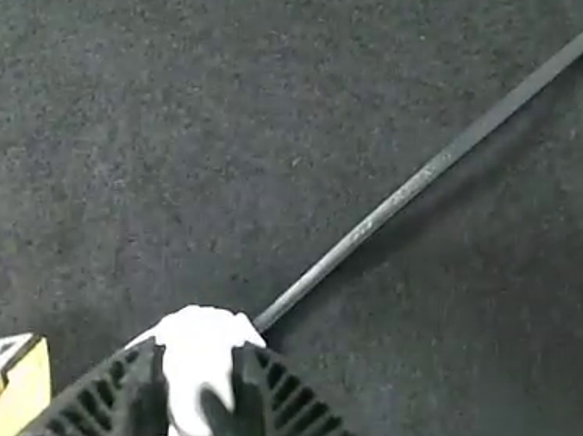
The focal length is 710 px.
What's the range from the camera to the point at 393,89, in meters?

Around 0.198 m.

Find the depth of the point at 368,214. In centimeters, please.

19.1 cm or so.

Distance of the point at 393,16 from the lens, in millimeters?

Around 204 mm.

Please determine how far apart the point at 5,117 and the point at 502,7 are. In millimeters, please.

I get 151 mm.

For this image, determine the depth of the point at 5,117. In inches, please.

Looks like 8.8 in.

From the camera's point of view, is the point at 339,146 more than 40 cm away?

No.

